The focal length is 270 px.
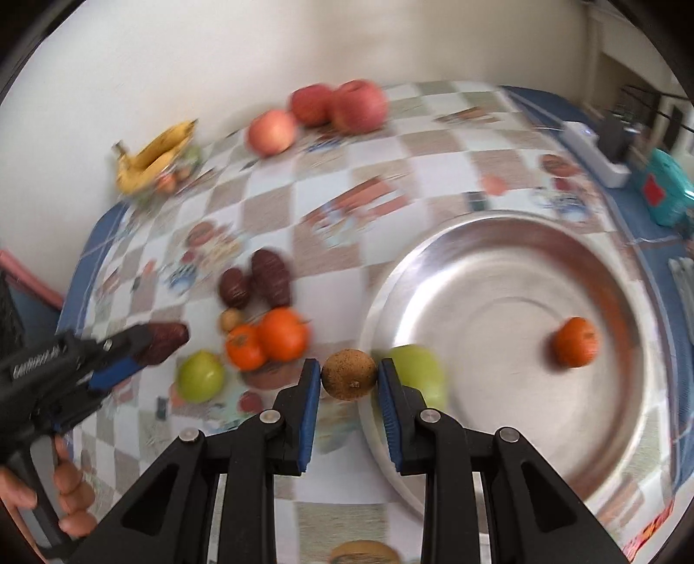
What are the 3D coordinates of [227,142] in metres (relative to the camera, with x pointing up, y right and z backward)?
(0.295, -0.225, -0.406)

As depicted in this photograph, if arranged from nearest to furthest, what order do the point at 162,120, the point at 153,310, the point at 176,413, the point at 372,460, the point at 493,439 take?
the point at 493,439 → the point at 372,460 → the point at 176,413 → the point at 153,310 → the point at 162,120

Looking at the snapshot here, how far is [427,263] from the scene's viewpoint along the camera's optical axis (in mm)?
183

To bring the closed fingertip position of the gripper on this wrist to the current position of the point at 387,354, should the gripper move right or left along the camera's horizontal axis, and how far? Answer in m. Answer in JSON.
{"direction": "right", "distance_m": 0.024}

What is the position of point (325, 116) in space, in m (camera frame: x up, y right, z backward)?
(0.266, -0.029, -0.324)

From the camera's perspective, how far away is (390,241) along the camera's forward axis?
221 mm

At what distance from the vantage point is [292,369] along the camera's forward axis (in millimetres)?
195

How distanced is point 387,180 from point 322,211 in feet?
0.238

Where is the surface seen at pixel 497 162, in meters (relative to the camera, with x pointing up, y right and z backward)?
(0.145, 0.162, -0.224)

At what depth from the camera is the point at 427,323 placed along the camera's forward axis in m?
0.184

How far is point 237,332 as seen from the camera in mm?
187

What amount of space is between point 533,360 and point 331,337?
154 mm

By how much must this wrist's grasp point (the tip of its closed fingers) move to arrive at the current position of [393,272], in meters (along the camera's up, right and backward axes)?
(0.054, 0.030, -0.044)

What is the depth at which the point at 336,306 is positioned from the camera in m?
0.210

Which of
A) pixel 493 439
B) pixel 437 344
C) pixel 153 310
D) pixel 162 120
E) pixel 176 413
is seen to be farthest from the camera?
pixel 162 120

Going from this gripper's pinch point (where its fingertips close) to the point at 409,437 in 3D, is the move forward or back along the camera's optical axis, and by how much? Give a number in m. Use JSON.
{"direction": "back", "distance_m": 0.056}

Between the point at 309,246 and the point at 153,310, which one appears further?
the point at 153,310

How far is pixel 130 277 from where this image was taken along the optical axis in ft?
1.012

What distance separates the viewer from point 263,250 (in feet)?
0.697

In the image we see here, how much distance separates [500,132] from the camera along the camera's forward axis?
248mm

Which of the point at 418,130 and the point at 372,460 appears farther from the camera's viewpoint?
the point at 418,130

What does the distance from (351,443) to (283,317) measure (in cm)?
9.9

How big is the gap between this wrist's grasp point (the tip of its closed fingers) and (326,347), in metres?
0.069

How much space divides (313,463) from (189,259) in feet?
0.856

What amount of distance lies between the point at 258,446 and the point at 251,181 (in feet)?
1.057

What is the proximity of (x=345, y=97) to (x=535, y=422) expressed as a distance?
380 millimetres

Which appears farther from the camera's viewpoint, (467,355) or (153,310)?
(153,310)
